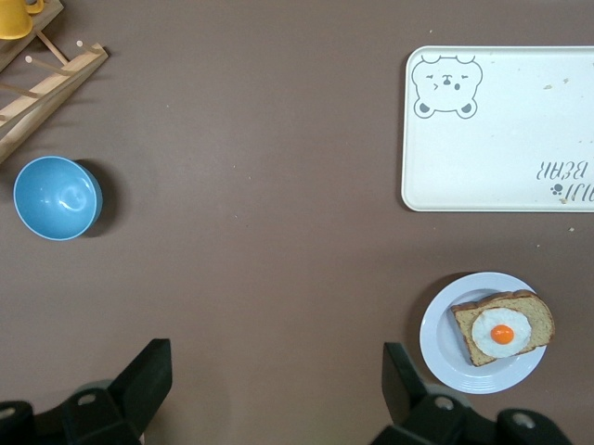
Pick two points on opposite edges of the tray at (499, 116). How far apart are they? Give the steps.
True span ≈ 26.8 cm
Edges: (497, 47), (497, 210)
Span in the image = 210 − 47 = 163 px
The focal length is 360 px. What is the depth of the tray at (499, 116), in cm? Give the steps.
Depth = focal length × true span / span in the image = 360 × 26.8 / 163 = 59.2 cm
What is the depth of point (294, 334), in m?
0.65
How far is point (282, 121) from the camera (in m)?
0.60
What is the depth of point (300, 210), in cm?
62.2
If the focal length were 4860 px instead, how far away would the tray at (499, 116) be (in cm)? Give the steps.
Depth = focal length × true span / span in the image = 4860 × 26.8 / 163 = 799.1 cm
